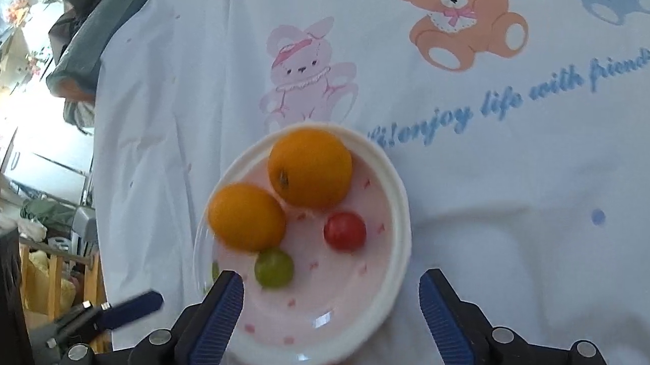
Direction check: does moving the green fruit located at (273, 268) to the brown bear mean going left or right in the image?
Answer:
Right.
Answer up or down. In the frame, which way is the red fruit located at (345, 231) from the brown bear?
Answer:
Down.
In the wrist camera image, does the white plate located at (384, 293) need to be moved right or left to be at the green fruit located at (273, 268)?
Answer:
Left.
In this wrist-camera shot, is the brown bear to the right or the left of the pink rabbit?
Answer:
Right.
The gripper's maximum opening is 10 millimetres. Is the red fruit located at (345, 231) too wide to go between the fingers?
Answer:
Yes.
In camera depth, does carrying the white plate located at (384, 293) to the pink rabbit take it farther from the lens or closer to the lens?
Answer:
Farther.
